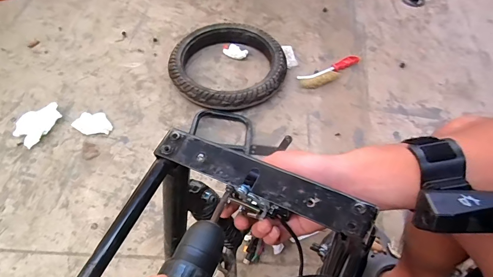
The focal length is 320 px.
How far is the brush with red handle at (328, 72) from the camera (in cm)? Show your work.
Endpoints: (299, 83), (360, 59)
Real span ≈ 21.0 cm
Span in pixels = √((360 − 299)² + (83 − 59)²) = 66 px
Depth = focal length × real span ÷ span in pixels = 320 × 21.0 ÷ 66 = 101.8 cm
